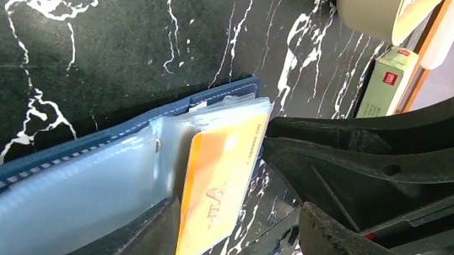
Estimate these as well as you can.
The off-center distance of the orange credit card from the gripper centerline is 0.7 cm to the left.
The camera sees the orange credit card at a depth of 15.8 cm.
